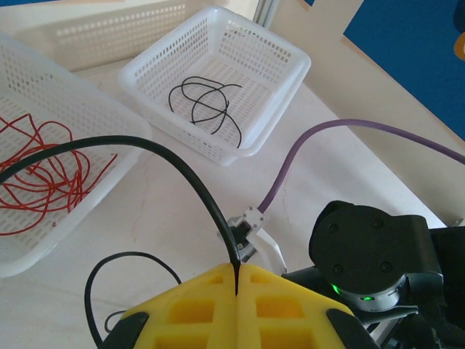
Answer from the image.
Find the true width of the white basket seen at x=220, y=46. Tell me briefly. To fit around the white basket seen at x=220, y=46, the fingers should spread 26.7 centimetres.
